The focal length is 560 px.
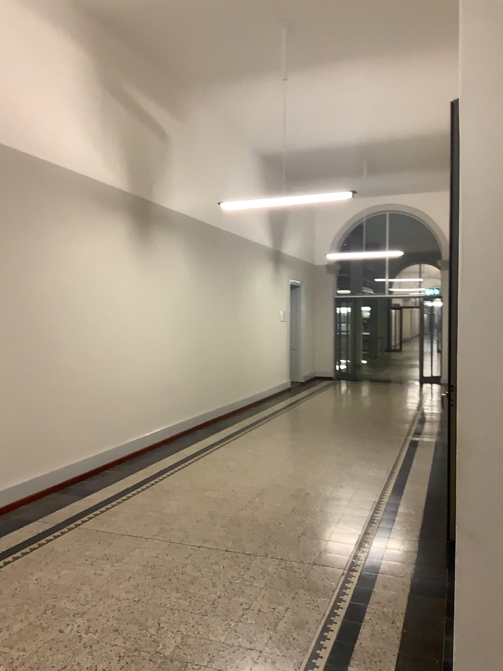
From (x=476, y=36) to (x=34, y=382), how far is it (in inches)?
175

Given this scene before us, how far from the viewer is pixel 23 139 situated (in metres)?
4.93

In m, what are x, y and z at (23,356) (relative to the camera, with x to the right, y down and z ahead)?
(-1.94, 0.24, 4.77)

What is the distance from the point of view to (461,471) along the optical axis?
132 cm

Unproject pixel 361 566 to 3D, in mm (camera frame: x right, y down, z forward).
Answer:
(695, 1488, 3498)

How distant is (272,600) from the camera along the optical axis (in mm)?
3080

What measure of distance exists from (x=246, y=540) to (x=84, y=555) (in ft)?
3.57

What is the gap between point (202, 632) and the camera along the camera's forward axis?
2779 millimetres

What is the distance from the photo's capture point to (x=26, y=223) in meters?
4.86

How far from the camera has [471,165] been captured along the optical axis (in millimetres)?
1271

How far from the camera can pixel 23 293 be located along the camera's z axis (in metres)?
4.77

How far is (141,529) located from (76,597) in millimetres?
995

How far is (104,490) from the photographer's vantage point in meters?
4.98

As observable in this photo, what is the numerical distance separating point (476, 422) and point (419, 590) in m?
2.30

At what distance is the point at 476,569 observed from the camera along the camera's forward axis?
1297 millimetres

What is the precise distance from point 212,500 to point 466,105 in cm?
404

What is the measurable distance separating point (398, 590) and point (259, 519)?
1.36 m

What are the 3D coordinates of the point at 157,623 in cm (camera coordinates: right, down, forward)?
(-47, 150, 284)
